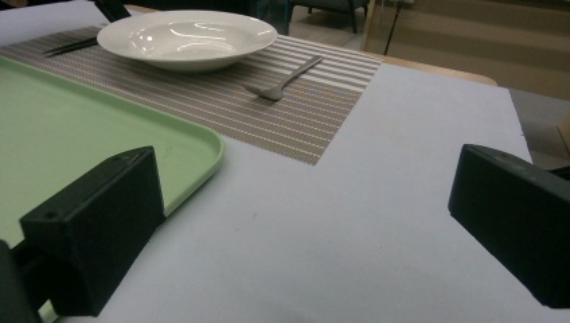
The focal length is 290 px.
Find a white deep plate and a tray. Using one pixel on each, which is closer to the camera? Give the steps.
White deep plate: pixel (184, 41), depth: about 41.5 cm
Tray: pixel (70, 124), depth: about 24.7 cm
Compare the depths: 24.7 < 41.5
Answer: tray
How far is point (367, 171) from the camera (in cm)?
22.5
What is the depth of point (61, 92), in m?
0.287
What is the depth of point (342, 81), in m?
0.359
